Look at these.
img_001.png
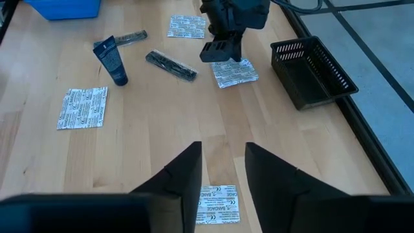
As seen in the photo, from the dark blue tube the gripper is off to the right.
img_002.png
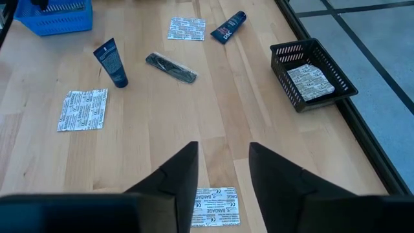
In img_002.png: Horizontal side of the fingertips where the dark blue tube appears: left
